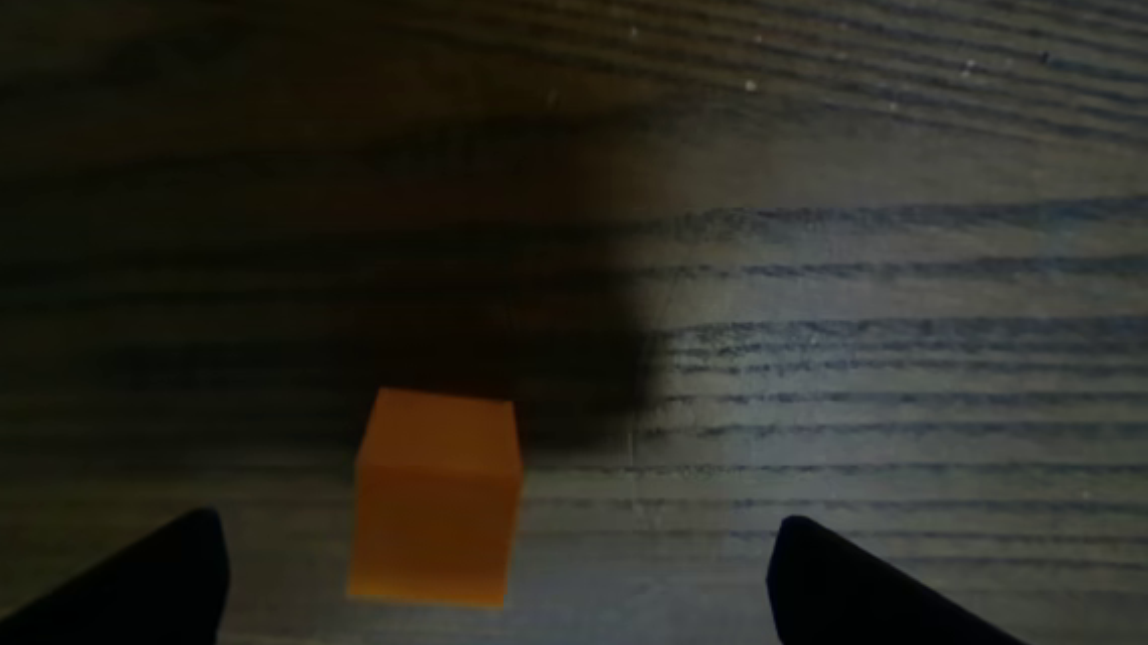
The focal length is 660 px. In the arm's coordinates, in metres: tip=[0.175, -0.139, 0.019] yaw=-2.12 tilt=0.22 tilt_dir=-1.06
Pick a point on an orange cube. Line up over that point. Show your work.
Orange cube: at (438, 498)
Where the gripper would land: (489, 540)
Error right in the image ≈ -0.007 m
Error up in the image ≈ 0.007 m
Image right, in the arm's axes = (cos(yaw), sin(yaw)) = (cos(-2.12), sin(-2.12)) = (-0.522, -0.853)
Image up, in the arm's axes = (-sin(yaw), cos(yaw)) = (0.853, -0.522)
Move = error right * image right + error up * image up = -0.007 * (-0.522, -0.853) + 0.007 * (0.853, -0.522) = (0.010, 0.002) m
Target = tip + move = (0.175, -0.139) + (0.010, 0.002) = (0.185, -0.137) m
Length of the move = sqrt(0.010^2 + 0.002^2) = 0.010 m
Lined up to begin with (within 0.02 m)? 0.010 < 0.02, so yes
